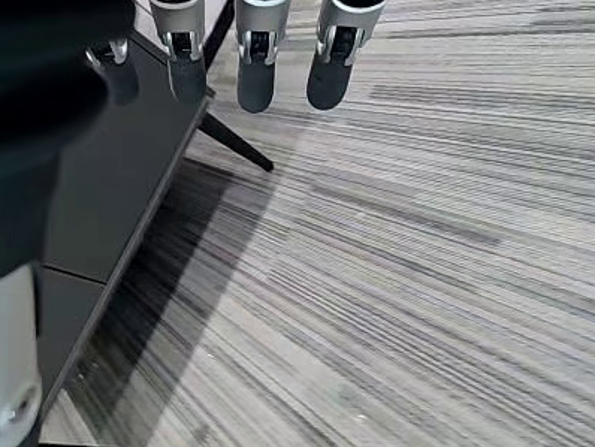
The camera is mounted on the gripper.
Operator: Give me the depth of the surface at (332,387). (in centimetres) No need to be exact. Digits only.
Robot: 73
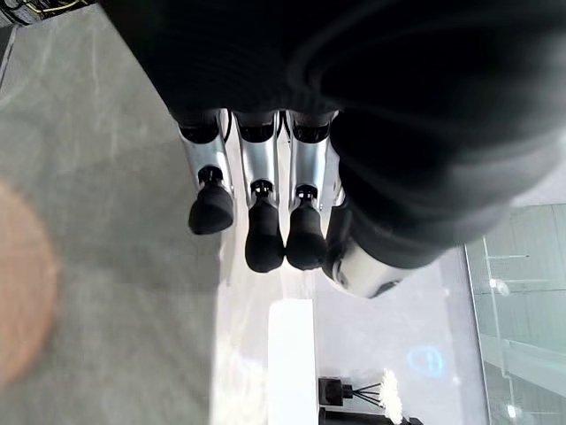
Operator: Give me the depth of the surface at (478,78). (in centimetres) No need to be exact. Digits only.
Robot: 4
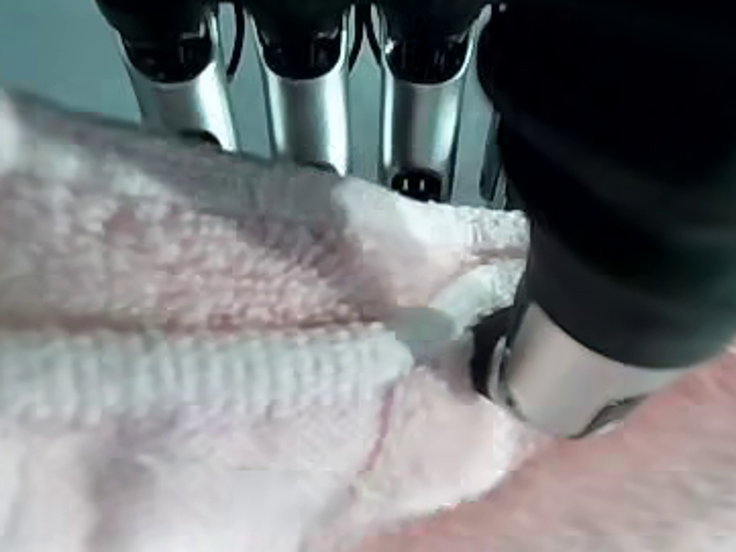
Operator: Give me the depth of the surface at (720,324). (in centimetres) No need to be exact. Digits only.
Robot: 8
